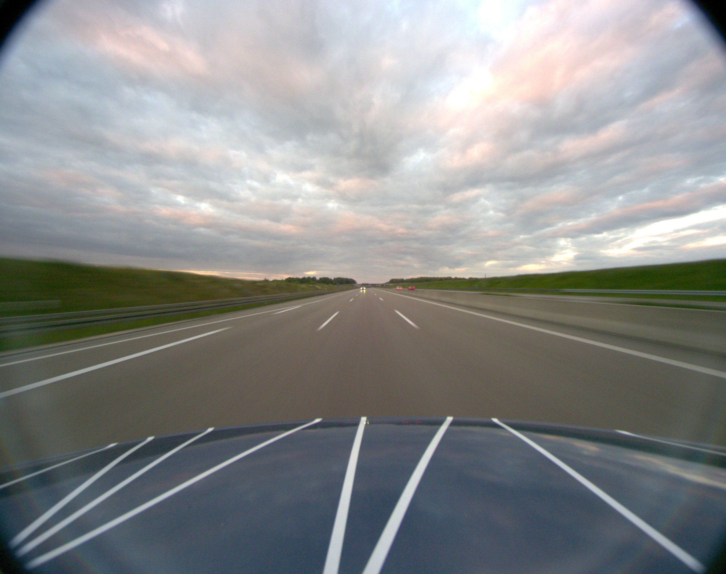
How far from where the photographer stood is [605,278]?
107ft

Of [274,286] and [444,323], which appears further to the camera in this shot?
[274,286]

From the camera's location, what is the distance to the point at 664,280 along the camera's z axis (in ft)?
84.6

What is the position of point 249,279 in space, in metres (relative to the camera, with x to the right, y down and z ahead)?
(-15.80, -1.42, 34.99)

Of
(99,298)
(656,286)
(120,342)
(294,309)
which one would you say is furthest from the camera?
(656,286)

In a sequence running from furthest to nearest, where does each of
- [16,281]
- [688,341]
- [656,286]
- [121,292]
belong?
[656,286], [121,292], [16,281], [688,341]

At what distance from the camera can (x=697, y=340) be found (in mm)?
5121

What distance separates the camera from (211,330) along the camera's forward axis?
1077cm

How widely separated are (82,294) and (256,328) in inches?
387

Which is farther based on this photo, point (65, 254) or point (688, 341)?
point (65, 254)

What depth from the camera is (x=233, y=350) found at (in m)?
7.13

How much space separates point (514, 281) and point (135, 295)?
58.2 metres

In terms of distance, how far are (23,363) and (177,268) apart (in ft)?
61.4

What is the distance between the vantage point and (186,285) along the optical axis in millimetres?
20756

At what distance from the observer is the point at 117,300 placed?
44.5 ft

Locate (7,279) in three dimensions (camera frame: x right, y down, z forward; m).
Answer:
(-15.15, -0.42, 10.81)

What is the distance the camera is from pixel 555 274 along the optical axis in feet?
142

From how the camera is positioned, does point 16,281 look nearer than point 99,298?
Yes

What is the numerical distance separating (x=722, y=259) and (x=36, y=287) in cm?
5035

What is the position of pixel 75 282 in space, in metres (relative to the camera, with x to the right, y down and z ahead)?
(-15.15, -0.39, 13.38)

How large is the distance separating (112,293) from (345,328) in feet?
46.5

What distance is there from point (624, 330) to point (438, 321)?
594 cm

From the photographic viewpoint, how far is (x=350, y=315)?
1434 centimetres
